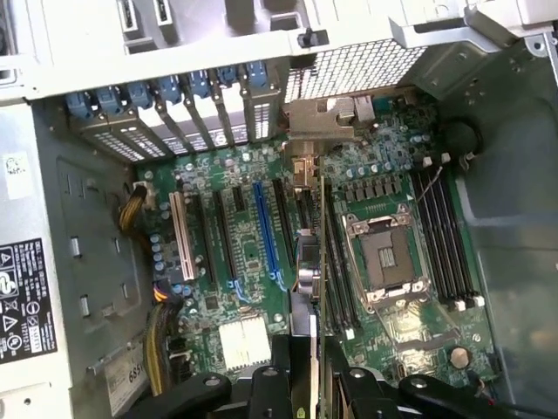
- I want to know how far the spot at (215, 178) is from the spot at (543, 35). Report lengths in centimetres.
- Roughly 28.1 cm in a straight line.
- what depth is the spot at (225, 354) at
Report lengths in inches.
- It's about 12.9 in away.
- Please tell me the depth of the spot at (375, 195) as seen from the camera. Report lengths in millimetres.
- Somewhere near 352 mm.
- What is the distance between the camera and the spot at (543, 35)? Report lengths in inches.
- Somewhere near 8.7 in.
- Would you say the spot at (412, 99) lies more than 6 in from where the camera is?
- Yes.
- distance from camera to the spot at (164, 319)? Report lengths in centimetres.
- Somewhere near 25.9 cm.
